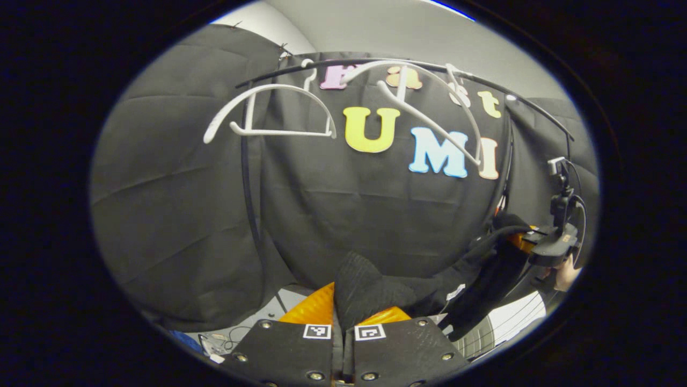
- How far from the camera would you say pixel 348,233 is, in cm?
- Close to 100.5 centimetres.
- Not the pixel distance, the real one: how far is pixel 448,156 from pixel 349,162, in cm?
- approx 58.3 centimetres
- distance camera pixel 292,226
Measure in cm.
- The depth is 104.8 centimetres.
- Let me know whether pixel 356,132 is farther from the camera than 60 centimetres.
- yes
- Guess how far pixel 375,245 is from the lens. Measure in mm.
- Around 1006 millimetres.
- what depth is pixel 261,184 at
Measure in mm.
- Estimated at 1010 millimetres.
